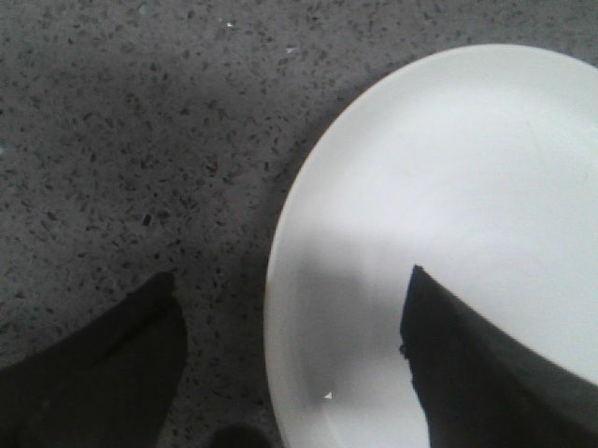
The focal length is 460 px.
What's the depth to the surface at x=313, y=421? -> Close to 14.2 cm.
What depth would a depth sensor at the camera report for the surface at x=531, y=324? -> Approximately 17.5 cm.
Camera distance of the surface at x=356, y=117? -> Looks like 14.9 cm.
Looking at this photo, what's the depth of the surface at x=131, y=283? -> That's 14.5 cm.
